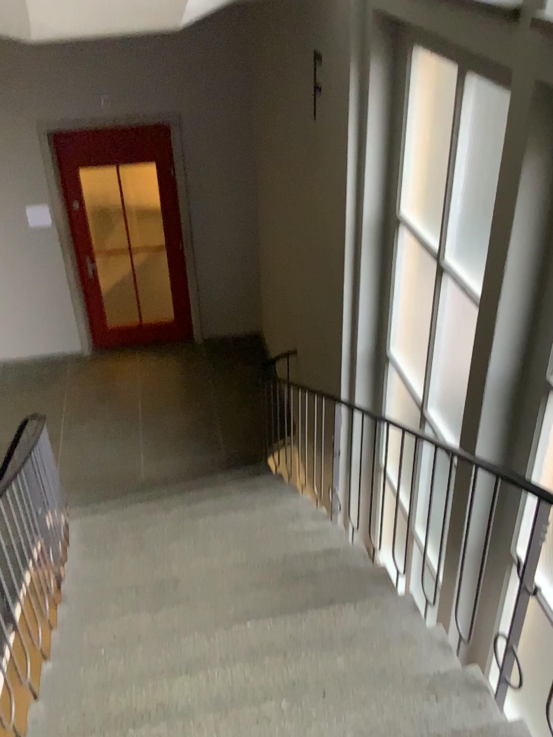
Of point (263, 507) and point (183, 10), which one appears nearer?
point (183, 10)

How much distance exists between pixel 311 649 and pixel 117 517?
2114 mm

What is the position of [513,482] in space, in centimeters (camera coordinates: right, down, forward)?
(84, 41, 263)

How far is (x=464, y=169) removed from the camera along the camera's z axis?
3048mm

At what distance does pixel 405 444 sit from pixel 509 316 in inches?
34.1

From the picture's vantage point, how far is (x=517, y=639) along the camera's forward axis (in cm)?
238

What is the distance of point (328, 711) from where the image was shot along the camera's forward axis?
2447mm

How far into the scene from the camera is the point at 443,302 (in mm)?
3523

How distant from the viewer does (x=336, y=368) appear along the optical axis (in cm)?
482

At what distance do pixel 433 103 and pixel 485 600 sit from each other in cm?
218

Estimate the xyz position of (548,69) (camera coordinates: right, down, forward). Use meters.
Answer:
(0.74, -0.81, 2.01)

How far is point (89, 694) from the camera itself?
108 inches

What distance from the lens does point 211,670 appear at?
2830mm

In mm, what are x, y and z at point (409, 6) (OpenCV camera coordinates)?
(595, -1624, 3320)

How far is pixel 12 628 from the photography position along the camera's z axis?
2678 millimetres

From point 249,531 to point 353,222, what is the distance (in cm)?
193

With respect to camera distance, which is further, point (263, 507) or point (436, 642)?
point (263, 507)

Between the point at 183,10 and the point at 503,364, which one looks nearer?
the point at 503,364

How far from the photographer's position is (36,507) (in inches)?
135

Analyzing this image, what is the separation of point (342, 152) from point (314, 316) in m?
1.16

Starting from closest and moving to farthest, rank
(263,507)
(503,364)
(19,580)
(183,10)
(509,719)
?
(509,719) → (503,364) → (19,580) → (183,10) → (263,507)

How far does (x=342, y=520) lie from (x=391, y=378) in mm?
940

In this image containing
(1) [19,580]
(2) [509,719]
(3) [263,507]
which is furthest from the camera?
(3) [263,507]
